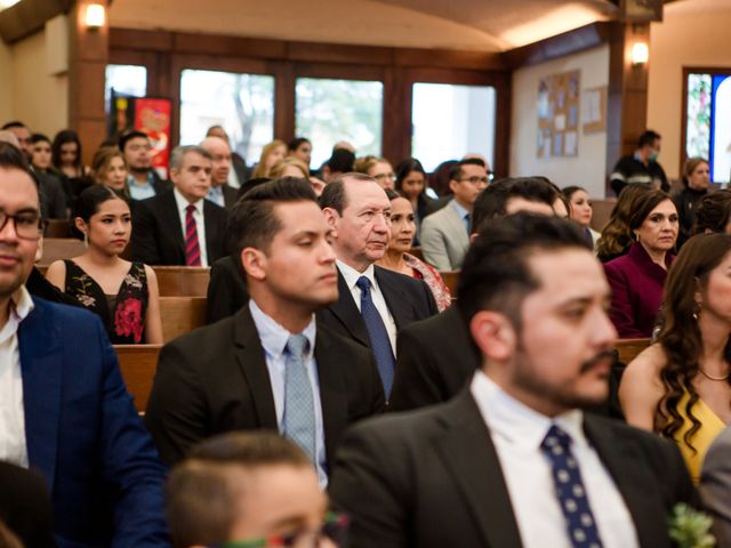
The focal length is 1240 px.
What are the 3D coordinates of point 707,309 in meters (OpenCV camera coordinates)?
(0.93, 0.10, 3.39)

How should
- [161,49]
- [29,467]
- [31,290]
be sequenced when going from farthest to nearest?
[161,49] > [31,290] > [29,467]

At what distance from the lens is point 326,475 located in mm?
2848

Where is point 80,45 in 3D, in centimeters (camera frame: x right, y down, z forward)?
(-265, -213, 1156)

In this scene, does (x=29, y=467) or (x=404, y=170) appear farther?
(x=404, y=170)

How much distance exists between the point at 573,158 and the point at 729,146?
170 cm

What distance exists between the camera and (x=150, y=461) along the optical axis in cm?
259

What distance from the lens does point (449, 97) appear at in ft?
50.2

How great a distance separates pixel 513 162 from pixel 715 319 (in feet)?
40.1

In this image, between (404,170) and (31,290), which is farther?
(404,170)

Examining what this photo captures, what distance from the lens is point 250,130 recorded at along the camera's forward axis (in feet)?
47.6

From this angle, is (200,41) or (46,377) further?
(200,41)

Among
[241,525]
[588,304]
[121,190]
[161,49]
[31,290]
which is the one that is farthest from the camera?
[161,49]

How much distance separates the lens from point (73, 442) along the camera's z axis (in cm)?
253

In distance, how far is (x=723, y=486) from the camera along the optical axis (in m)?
2.36

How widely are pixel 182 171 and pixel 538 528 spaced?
17.7 ft

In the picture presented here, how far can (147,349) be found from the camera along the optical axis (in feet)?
13.3

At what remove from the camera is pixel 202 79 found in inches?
564

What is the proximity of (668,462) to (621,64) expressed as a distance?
36.1 feet

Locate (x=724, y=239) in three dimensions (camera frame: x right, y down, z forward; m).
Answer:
(0.98, -0.09, 3.38)

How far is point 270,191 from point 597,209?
9079 millimetres

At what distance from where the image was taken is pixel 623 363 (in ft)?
12.8

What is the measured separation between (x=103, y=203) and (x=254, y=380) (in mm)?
2886
